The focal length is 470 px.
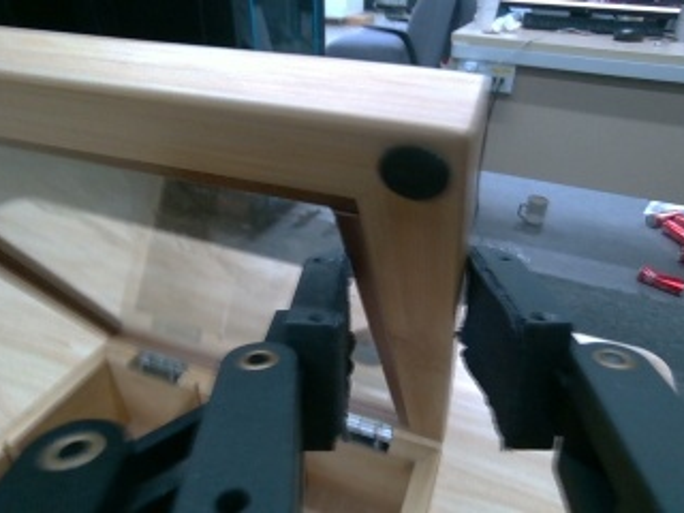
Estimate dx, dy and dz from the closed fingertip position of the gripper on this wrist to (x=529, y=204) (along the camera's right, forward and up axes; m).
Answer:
(0.764, 1.774, 0.225)

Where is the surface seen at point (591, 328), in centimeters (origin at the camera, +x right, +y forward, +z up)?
(76.7, 137.9, -22.0)

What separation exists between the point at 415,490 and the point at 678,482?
0.677ft

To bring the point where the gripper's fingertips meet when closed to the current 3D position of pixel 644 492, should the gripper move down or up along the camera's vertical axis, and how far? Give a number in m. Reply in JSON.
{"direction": "down", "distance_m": 0.019}

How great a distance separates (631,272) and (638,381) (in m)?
1.845

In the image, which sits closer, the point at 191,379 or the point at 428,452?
the point at 428,452

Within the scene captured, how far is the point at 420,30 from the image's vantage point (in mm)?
2509

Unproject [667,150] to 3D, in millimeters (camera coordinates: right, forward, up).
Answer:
(959, 1299, 312)

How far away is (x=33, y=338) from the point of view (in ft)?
1.412

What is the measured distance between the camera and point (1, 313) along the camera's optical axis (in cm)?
46.1

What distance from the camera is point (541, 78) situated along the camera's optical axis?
4.392ft

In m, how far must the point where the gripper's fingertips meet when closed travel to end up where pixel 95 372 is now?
0.263

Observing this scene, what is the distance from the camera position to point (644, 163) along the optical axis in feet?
4.407

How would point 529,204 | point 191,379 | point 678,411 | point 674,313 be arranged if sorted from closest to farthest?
point 678,411, point 191,379, point 674,313, point 529,204

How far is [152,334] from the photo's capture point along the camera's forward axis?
0.298m

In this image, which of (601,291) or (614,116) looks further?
(601,291)

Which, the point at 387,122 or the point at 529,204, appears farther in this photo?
the point at 529,204

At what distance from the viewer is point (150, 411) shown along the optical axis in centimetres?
31.9

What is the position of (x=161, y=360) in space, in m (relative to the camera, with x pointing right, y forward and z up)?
(-0.115, 0.304, -0.066)

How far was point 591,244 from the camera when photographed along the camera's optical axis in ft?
5.771

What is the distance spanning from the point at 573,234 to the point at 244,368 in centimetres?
200.8

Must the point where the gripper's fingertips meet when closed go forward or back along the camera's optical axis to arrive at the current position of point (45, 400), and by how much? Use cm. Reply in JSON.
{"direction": "forward", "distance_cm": 16.9}

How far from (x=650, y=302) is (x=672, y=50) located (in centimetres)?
77.6

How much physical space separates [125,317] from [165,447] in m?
0.238

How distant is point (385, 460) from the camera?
0.254 metres

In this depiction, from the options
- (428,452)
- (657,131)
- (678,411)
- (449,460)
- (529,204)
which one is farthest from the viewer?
(529,204)

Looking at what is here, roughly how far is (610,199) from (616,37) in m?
0.952
